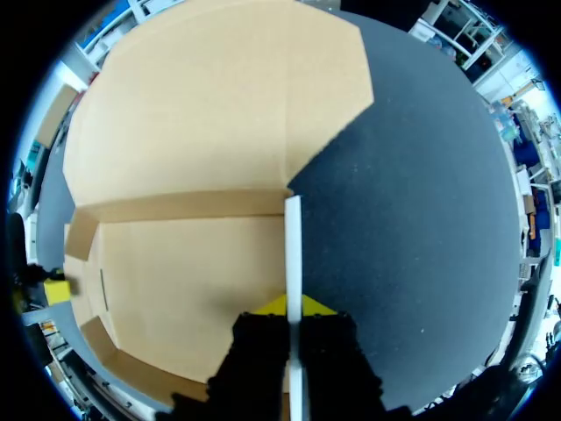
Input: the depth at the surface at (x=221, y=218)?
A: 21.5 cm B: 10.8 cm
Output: B
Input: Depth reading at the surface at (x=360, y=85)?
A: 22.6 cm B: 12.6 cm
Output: B
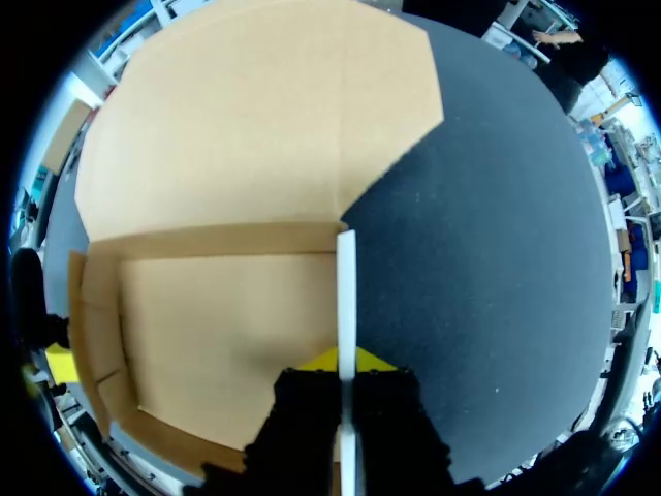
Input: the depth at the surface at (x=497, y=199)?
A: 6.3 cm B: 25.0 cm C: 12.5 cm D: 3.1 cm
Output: C
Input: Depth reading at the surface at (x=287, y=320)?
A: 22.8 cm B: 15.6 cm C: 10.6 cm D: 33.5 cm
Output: C
